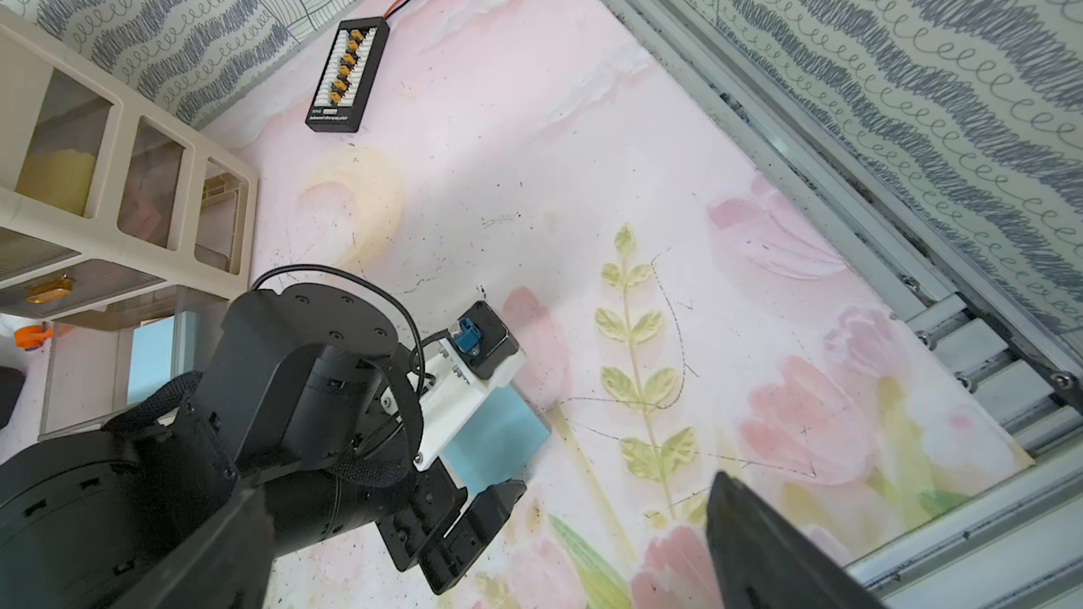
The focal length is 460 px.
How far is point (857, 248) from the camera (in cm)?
34.6
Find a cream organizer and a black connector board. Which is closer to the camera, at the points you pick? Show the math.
Cream organizer: pixel (26, 193), depth ≈ 33.9 cm
Black connector board: pixel (342, 93), depth ≈ 55.0 cm
Comparison: 33.9 < 55.0
Closer to the camera: cream organizer
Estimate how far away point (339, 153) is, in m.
0.541
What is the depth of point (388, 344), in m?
0.225
